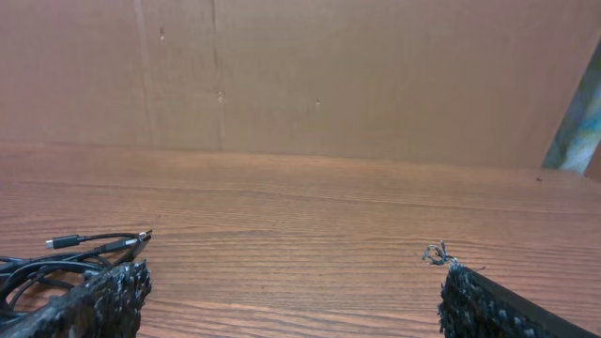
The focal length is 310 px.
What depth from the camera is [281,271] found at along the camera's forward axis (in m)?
0.339

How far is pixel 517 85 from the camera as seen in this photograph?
561mm

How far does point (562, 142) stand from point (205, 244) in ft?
2.292

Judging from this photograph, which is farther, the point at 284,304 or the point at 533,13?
the point at 533,13

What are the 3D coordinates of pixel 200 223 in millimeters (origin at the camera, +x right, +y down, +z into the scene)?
(-132, 76, 412)

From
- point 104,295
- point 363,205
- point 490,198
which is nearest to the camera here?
point 104,295

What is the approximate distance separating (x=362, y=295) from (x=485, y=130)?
0.465 metres

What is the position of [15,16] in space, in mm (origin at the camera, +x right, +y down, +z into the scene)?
(-509, -273, 547)

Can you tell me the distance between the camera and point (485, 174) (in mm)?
590

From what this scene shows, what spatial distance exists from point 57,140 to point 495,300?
80.7 centimetres

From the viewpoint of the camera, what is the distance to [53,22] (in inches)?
21.54

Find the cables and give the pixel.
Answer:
[66, 258]

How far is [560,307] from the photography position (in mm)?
309

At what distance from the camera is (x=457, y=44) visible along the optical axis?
536mm

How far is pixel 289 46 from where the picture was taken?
0.549 metres

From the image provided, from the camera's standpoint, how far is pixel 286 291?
1.032 ft

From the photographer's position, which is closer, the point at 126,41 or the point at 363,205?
the point at 363,205

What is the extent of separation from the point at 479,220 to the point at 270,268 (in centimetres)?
31.7
